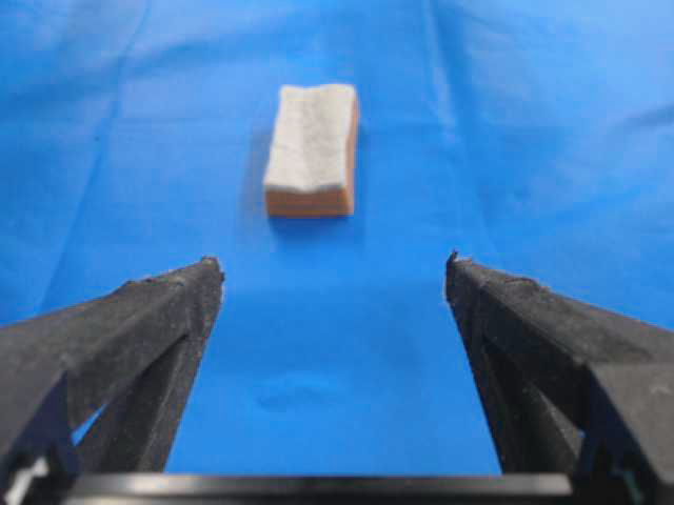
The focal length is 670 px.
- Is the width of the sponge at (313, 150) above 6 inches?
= No.
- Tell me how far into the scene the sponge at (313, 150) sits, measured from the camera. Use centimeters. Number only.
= 46
